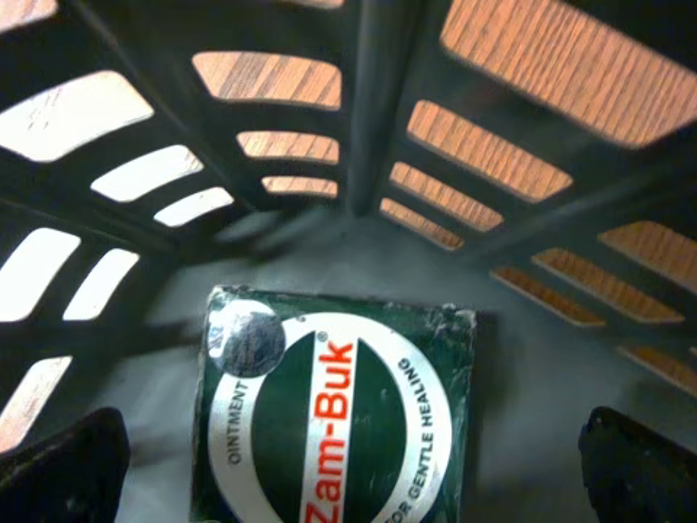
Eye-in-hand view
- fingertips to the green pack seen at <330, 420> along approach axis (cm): 1.2
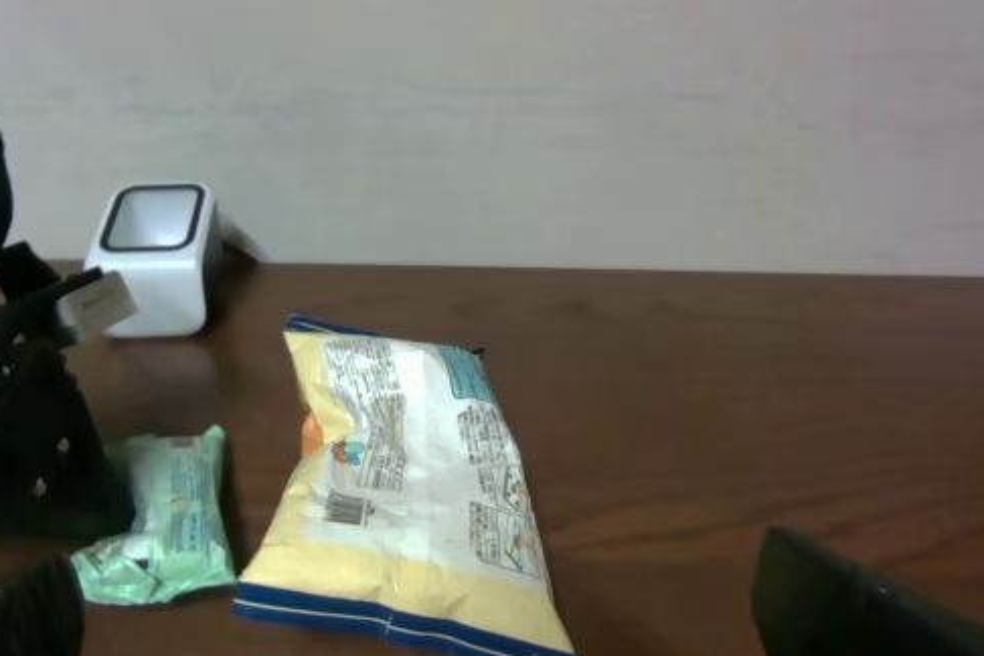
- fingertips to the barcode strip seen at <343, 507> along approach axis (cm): 14.6
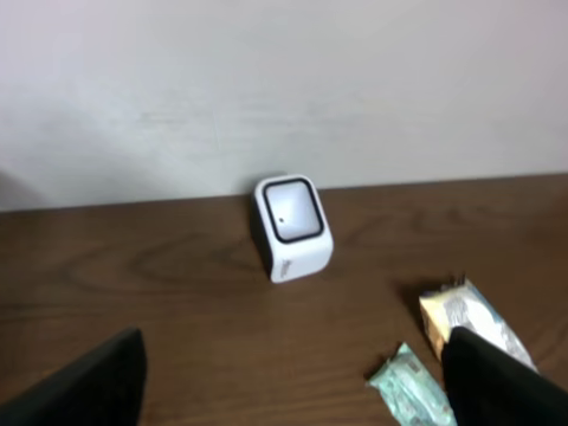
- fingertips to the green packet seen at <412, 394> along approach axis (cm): 23.7
